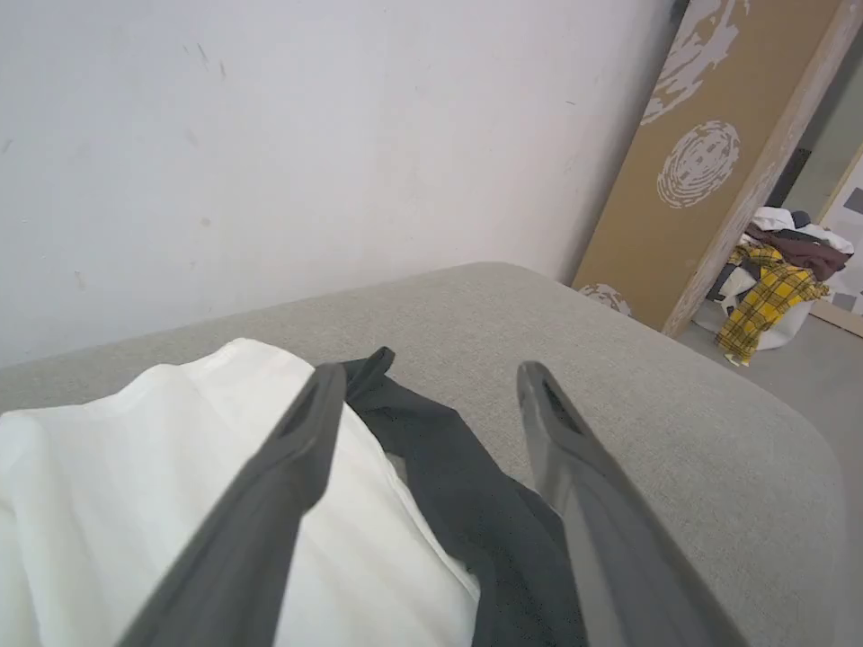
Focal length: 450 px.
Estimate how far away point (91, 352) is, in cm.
33.9
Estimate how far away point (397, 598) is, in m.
0.199
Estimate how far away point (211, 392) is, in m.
0.291
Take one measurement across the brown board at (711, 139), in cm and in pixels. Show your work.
Physical size ~ 31.0 cm
Edges: (647, 105), (777, 174)
Apparent size = sqrt((777 - 647)**2 + (174 - 105)**2) = 147 px
